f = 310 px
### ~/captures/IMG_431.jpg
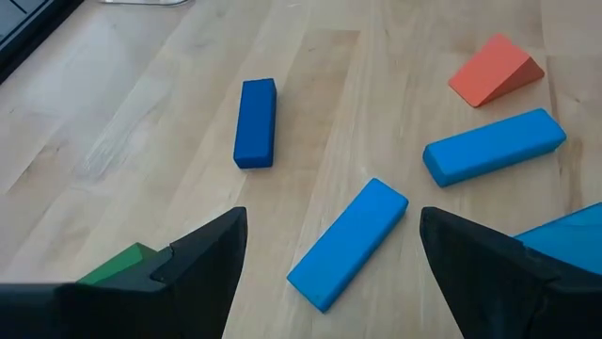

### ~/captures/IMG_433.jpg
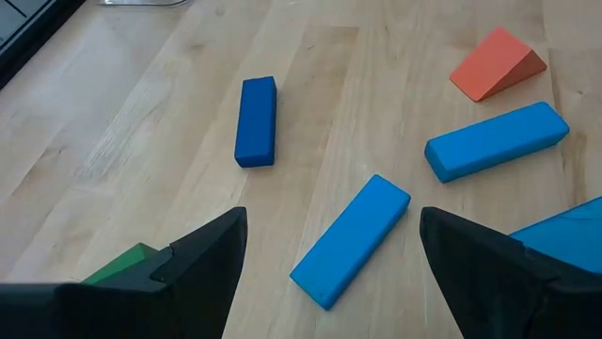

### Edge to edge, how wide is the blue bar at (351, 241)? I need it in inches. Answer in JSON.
{"estimate_in": 1.0}

